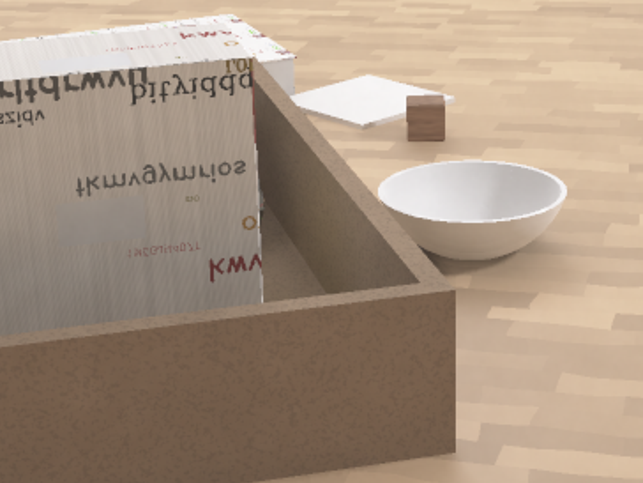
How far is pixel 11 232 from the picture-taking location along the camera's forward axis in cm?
69.7

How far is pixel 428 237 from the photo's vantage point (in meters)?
0.893

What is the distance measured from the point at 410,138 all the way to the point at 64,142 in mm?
457

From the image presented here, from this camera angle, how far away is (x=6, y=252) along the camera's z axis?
70.0 cm

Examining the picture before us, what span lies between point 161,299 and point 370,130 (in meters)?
0.443

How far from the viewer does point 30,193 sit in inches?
27.29

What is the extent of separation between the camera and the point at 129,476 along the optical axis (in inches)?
26.51

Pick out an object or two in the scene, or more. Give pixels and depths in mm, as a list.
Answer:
- tile [361,101]: 1195 mm
- box [7,186]: 690 mm
- bowl [472,202]: 964 mm
- block [424,117]: 1108 mm

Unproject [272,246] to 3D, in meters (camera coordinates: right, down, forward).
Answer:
(-0.027, 0.003, 0.933)

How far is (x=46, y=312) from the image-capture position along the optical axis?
71.4 cm

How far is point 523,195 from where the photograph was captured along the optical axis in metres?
0.953

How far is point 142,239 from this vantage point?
713 mm

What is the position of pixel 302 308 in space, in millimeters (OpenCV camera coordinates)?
(-7, 27, 667)

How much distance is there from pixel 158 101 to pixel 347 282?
16.9 centimetres
